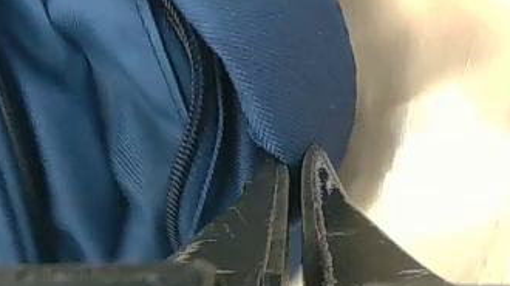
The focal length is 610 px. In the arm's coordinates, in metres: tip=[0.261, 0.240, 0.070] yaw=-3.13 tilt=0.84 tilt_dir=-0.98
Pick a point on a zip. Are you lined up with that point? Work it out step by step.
Zip: pixel (195, 121)
Where the gripper would land if it went straight down: (393, 116)
Offset right in the image ~ -0.021 m
Offset up in the image ~ 0.011 m
Image right, in the arm's axes = (cos(yaw), sin(yaw)) = (cos(-3.13), sin(-3.13)) = (-1.000, -0.012)
Image up, in the arm's axes = (-sin(yaw), cos(yaw)) = (0.012, -1.000)
Move = offset right * image right + offset up * image up = -0.021 * (-1.000, -0.012) + 0.011 * (0.012, -1.000) = (0.021, -0.011) m
Target = tip + move = (0.261, 0.240) + (0.021, -0.011) = (0.282, 0.229) m
Length of the move = sqrt(0.021**2 + (-0.011)**2) = 0.024 m
Lined up (within 0.02 m)? 0.024 >= 0.02, so no
